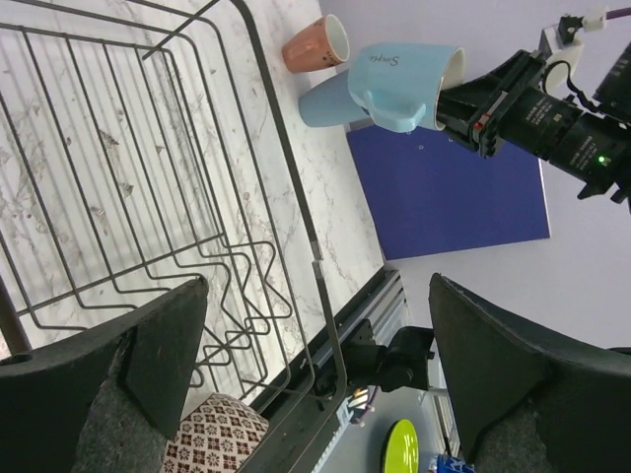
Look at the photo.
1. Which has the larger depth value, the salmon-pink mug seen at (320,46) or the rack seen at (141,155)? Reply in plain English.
Of the salmon-pink mug seen at (320,46) and the rack seen at (141,155), the one farther from the camera is the salmon-pink mug.
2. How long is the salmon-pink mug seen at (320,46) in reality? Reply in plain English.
End to end, the salmon-pink mug seen at (320,46) spans about 0.101 metres.
